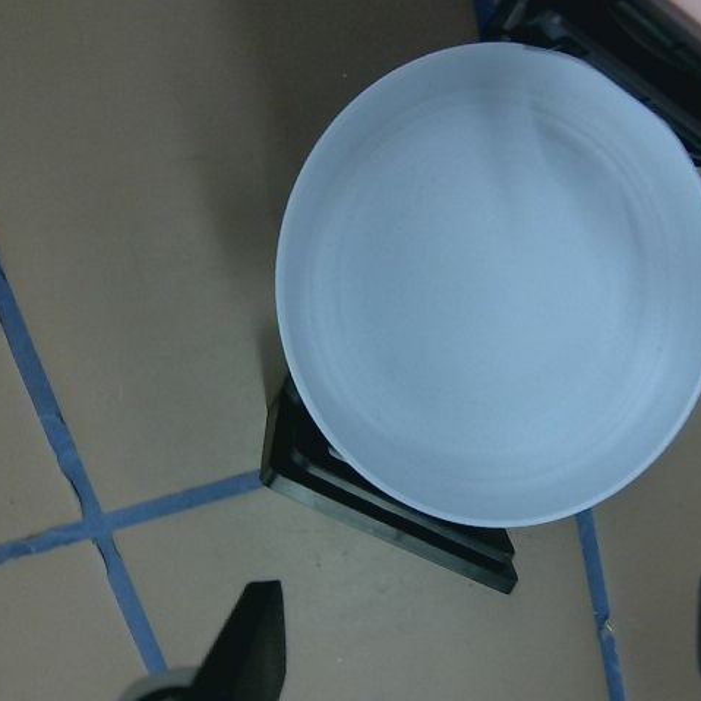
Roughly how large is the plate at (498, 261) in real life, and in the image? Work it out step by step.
True size ≈ 19.0 cm
Opposite edges: (358, 470), (637, 103)
Size in the image = sqrt((637 - 358)^2 + (470 - 103)^2) = 461 px
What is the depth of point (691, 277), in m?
0.318
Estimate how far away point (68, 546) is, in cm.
32.8
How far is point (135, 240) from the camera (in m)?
0.300
